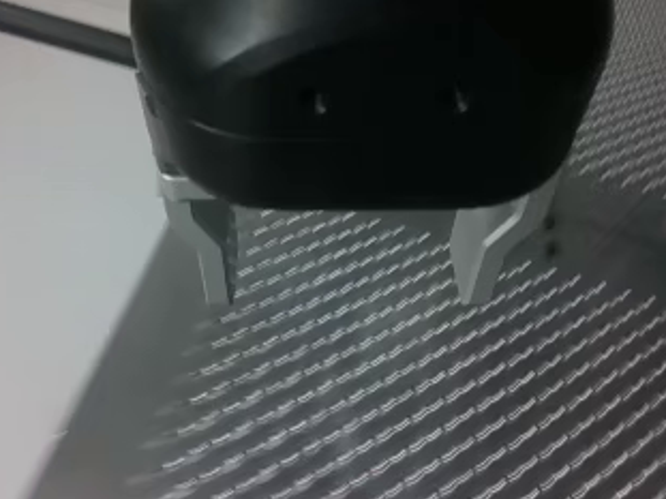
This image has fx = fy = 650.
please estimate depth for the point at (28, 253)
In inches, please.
16.2 inches
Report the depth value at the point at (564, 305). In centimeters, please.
48.6 centimeters
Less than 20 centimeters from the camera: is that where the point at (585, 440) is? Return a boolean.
false
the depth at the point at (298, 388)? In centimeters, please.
38.9 centimeters
